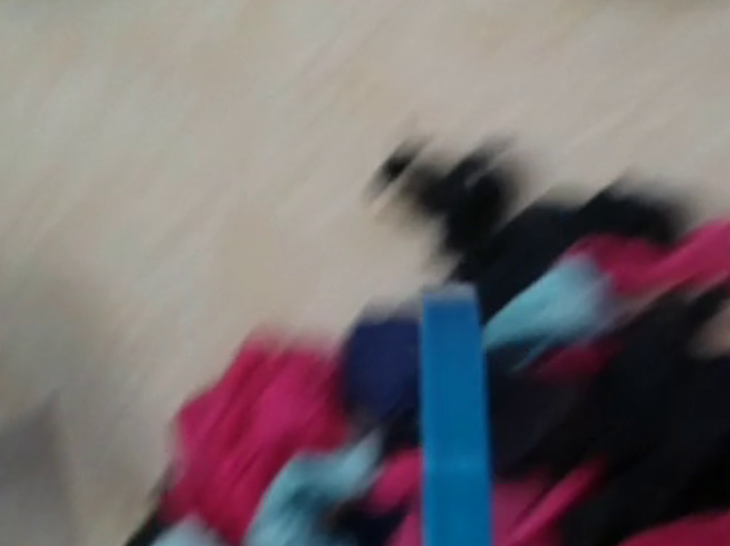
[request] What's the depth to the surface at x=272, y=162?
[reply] 0.43 metres
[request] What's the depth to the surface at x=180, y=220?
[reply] 0.43 metres
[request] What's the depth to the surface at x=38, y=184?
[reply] 0.47 metres
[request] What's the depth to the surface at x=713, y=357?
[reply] 0.27 metres
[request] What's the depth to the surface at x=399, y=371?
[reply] 0.34 metres
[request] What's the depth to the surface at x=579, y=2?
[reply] 0.43 metres
